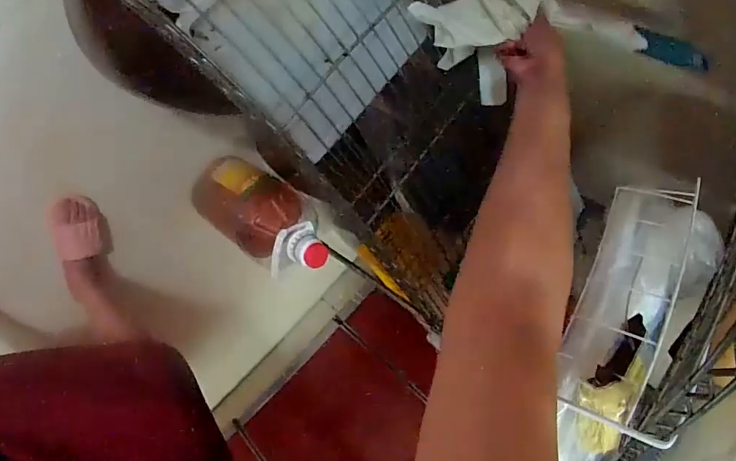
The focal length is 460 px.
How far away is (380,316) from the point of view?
121.7 cm

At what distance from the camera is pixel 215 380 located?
3.795ft

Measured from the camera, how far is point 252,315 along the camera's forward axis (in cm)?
118.7

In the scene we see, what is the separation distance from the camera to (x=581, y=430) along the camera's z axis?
11.43 inches

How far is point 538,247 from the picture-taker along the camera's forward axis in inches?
11.48

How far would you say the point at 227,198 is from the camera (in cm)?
78.5

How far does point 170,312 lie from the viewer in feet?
3.495

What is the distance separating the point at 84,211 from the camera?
0.715 m

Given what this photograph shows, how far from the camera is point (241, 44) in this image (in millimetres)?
356

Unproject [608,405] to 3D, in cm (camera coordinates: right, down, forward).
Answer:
(17.3, 10.7, 26.3)
